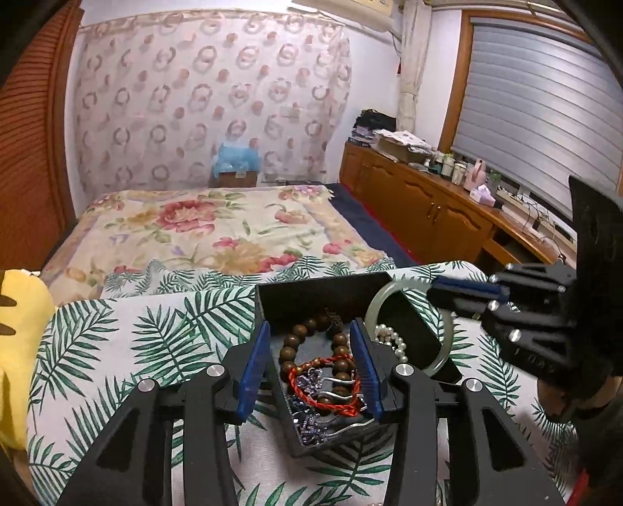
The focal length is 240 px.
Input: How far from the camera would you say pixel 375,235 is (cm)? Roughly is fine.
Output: 103 cm.
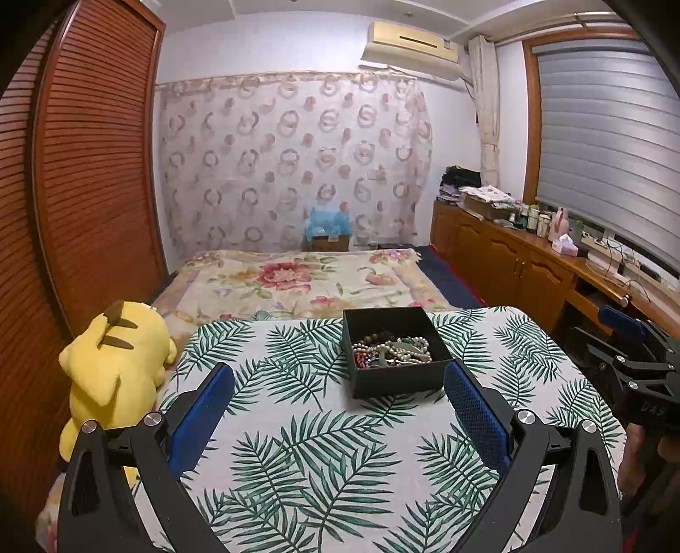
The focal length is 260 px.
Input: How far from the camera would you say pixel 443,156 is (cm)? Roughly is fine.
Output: 202 cm.
